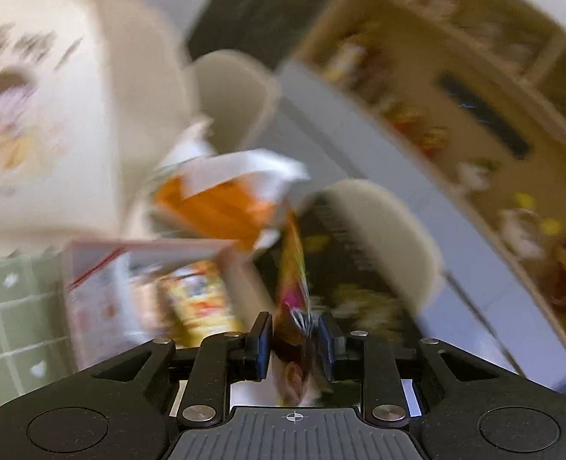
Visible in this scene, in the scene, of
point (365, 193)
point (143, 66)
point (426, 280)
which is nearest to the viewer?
point (143, 66)

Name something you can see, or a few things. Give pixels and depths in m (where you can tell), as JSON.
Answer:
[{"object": "pink box", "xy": [120, 298], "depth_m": 0.235}, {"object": "cream cartoon cloth", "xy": [13, 130]}, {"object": "red snack packet", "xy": [295, 285]}]

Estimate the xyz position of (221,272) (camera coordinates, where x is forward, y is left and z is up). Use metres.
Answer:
(0.378, 0.073, -0.051)

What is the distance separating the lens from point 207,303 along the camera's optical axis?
31.5cm

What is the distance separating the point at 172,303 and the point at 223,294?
95 mm

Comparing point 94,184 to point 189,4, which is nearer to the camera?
point 94,184

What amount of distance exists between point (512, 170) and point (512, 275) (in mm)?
413

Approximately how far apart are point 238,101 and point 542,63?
1.051 metres

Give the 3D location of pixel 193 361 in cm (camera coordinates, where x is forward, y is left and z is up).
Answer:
(8.8, 2.7, -3.9)

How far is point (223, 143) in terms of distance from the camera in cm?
99.0

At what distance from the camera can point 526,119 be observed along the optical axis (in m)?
0.916

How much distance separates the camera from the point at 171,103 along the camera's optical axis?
565 mm

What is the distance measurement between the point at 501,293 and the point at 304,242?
0.870 meters

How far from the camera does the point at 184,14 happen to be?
153.8 cm

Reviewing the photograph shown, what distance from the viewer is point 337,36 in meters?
1.244

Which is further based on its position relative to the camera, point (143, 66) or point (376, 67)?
point (376, 67)

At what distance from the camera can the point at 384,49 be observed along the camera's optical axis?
1.216 meters

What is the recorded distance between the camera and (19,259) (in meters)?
0.251
